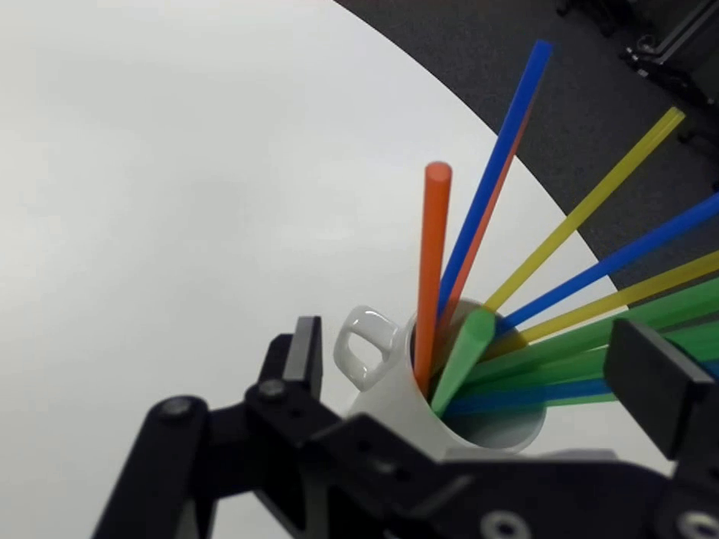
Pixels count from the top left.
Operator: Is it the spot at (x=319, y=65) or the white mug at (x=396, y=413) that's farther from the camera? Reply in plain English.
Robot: The spot at (x=319, y=65).
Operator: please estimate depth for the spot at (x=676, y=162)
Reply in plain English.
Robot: 260.8 cm, roughly.
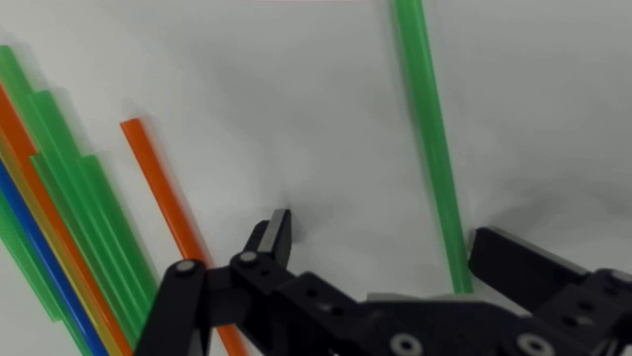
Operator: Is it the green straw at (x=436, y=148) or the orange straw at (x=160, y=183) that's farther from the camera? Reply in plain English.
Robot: The orange straw.
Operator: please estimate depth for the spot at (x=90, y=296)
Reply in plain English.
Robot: 18.8 cm, roughly.
